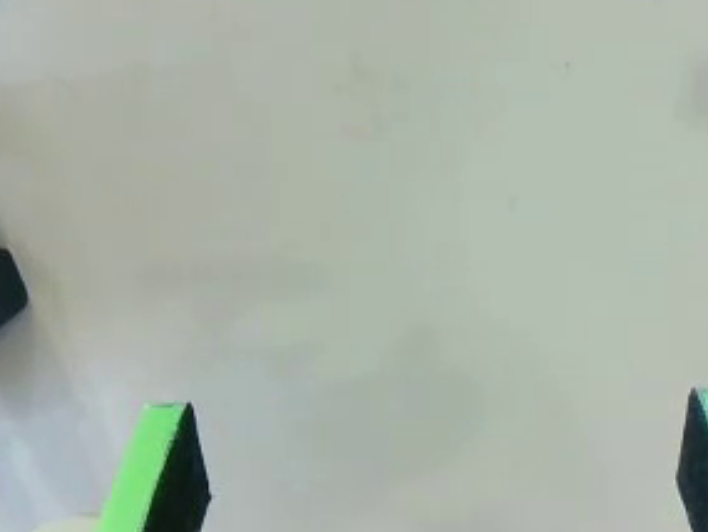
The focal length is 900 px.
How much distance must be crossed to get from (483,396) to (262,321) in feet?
0.405

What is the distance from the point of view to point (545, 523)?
0.384m

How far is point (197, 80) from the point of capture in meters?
0.433

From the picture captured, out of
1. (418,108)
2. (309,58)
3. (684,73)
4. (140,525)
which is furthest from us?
(309,58)

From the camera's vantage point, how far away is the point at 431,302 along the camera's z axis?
0.386 meters

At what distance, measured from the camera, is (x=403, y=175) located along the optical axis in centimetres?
37.6

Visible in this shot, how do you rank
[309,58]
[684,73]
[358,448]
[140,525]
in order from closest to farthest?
[140,525] → [684,73] → [309,58] → [358,448]

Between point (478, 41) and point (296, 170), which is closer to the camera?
point (478, 41)

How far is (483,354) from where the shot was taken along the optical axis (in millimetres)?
377

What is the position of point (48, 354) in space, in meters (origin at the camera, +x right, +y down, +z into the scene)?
(-0.204, 0.062, 0.578)

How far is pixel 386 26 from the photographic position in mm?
361

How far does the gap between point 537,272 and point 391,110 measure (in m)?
0.091

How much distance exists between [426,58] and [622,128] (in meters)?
0.087

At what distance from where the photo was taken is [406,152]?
1.223 feet

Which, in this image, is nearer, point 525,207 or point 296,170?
point 525,207

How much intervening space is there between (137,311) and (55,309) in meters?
0.085

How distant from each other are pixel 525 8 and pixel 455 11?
0.030 meters

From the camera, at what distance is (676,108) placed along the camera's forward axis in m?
0.300

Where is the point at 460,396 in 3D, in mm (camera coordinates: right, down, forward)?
(46, 57, 390)

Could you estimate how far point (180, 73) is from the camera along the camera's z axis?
17.26 inches

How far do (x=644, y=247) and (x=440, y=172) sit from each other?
9.0 cm

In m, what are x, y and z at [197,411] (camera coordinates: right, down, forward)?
(-0.088, 0.082, 0.499)

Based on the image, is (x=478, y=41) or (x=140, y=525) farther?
(x=478, y=41)
